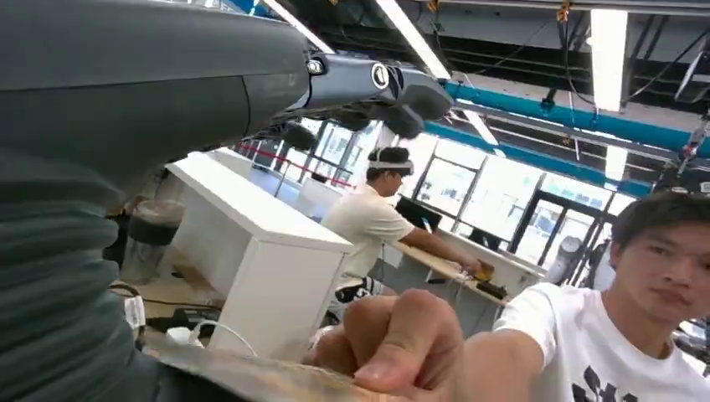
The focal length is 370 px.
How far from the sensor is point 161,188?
101.3cm

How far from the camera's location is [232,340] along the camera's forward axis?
0.49 meters
